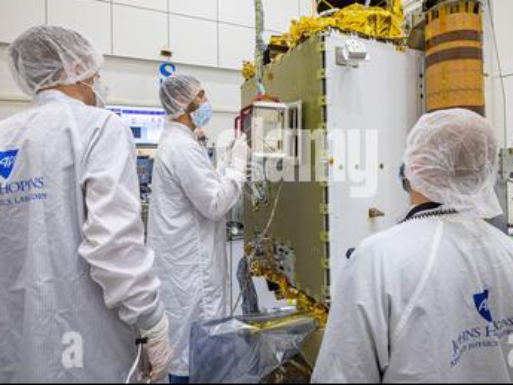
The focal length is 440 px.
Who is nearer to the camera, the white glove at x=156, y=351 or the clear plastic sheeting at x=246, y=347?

the white glove

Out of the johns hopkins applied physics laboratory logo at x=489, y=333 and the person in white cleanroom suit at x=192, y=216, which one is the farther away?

the person in white cleanroom suit

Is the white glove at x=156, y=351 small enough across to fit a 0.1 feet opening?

no

